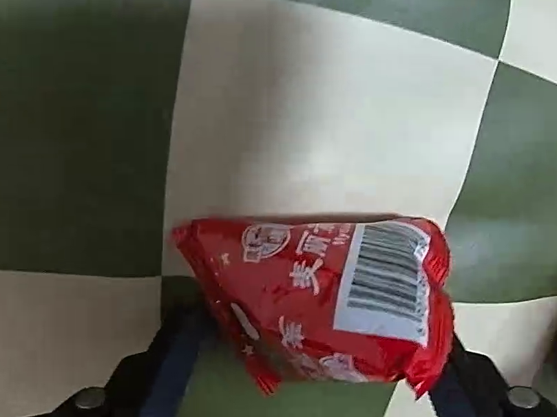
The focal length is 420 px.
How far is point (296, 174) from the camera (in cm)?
9.9
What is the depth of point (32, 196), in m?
0.084
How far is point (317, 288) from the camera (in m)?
0.084
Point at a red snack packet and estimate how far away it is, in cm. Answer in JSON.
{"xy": [325, 297], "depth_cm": 8.3}
